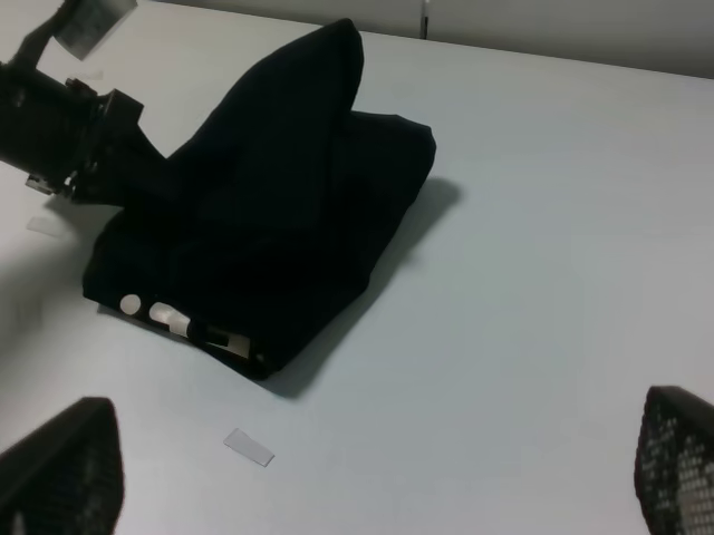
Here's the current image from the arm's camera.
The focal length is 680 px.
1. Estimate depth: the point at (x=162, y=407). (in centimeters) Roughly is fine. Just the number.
42
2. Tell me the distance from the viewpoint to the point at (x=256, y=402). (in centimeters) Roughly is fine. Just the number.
42
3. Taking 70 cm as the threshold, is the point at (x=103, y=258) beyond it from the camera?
no
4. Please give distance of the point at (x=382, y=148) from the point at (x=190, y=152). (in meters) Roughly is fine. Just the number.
0.13
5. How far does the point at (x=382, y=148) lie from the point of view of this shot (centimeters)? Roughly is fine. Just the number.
49
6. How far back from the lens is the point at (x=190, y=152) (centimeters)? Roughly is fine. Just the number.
46
